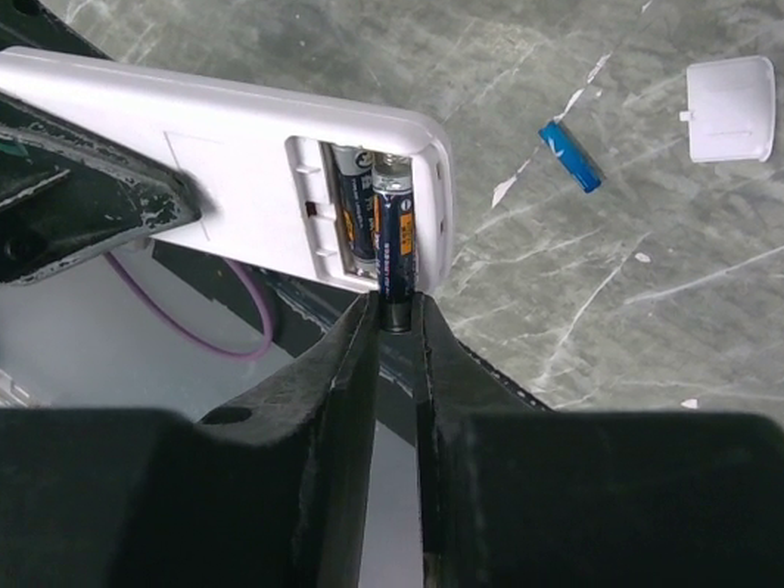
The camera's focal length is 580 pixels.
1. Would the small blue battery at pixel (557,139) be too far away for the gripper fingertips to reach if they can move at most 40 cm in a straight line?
No
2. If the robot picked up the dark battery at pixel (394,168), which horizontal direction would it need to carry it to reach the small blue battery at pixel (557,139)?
right
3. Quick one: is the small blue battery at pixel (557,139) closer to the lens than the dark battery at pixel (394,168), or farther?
farther
